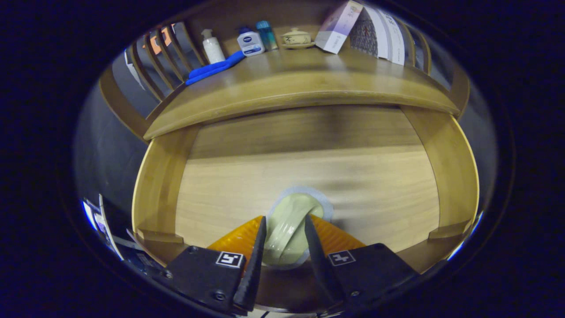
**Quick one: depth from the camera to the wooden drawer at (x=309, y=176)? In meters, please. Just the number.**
0.200

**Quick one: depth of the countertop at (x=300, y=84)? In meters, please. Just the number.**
0.125

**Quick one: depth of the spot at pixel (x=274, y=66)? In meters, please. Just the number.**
0.177

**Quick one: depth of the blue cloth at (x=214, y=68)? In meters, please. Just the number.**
0.227

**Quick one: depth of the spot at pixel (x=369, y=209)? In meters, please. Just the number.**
0.162

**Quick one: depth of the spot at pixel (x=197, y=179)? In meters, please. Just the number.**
0.229

